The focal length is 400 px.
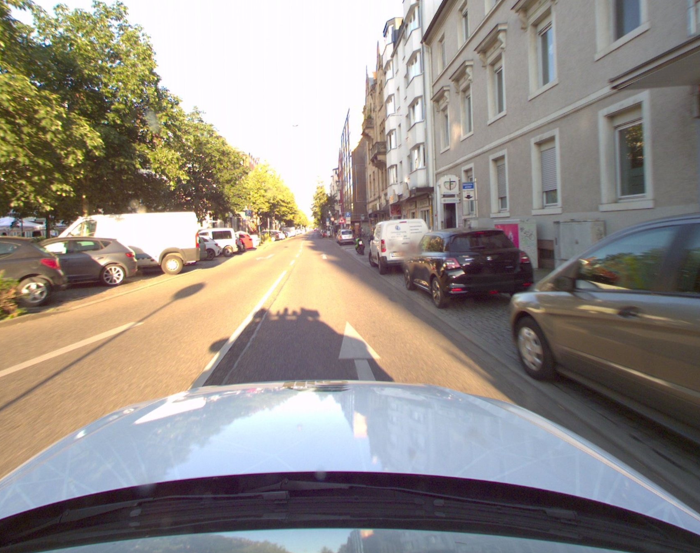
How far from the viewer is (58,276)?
8.01 metres

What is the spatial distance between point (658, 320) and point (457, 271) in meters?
4.83

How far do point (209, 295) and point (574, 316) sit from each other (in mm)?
8151

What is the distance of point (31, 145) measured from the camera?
8.52 metres

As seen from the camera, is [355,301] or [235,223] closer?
[355,301]

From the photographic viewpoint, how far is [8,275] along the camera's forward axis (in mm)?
7240

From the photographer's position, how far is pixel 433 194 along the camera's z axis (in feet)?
75.2

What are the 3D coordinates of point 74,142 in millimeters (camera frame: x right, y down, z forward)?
(-7247, -3445, 9491)

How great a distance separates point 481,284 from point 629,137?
18.9 ft

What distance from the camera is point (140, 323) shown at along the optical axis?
21.8ft

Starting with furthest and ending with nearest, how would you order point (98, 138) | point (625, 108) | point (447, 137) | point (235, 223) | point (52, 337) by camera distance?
point (235, 223)
point (447, 137)
point (98, 138)
point (625, 108)
point (52, 337)

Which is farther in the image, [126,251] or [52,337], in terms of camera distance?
[126,251]

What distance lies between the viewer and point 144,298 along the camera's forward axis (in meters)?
9.25

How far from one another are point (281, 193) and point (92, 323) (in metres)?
63.9

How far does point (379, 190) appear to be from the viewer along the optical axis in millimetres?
41043

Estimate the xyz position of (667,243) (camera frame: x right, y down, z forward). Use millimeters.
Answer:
(2015, -228, 2793)

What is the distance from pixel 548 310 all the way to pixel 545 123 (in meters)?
9.63

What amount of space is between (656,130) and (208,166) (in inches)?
1100

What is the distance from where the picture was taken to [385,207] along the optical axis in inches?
1439

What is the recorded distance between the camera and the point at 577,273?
362cm

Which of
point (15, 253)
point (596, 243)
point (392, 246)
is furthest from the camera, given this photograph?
point (392, 246)

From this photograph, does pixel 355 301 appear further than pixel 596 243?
Yes

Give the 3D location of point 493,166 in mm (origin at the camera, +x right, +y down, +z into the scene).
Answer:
(5275, -4121, 15278)
